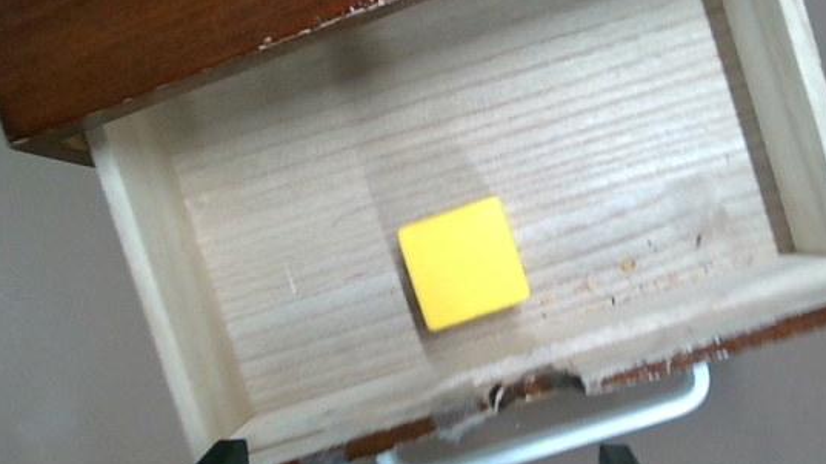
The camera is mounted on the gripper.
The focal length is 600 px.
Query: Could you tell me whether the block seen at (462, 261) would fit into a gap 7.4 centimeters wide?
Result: yes
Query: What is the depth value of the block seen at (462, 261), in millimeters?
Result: approximately 268 millimeters
